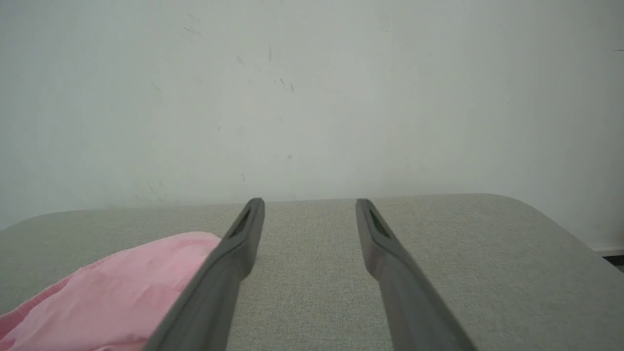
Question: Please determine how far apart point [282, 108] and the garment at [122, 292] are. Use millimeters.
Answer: about 416 mm

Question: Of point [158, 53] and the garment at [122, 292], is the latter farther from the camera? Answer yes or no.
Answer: no

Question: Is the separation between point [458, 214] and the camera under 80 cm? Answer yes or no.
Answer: yes

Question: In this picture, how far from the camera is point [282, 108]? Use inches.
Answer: about 20.7 in

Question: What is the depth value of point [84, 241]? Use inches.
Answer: about 15.1 in

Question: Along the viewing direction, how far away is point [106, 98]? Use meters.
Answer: about 0.542 m

